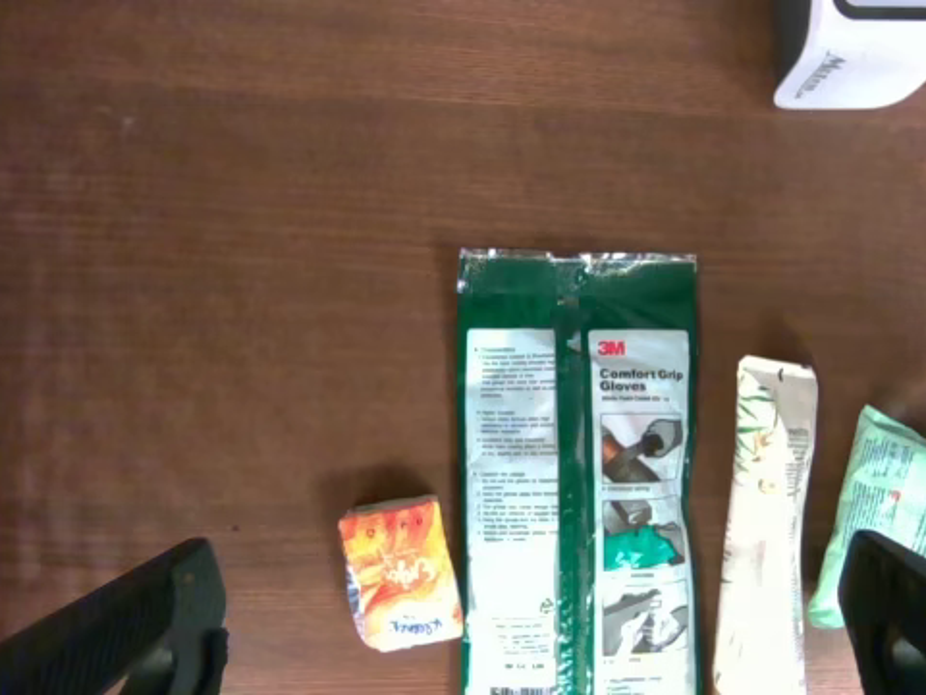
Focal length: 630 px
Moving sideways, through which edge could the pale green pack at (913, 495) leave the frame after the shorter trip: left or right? Right
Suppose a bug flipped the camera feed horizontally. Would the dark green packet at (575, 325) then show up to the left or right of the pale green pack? Right
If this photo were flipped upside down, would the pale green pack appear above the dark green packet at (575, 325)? Yes
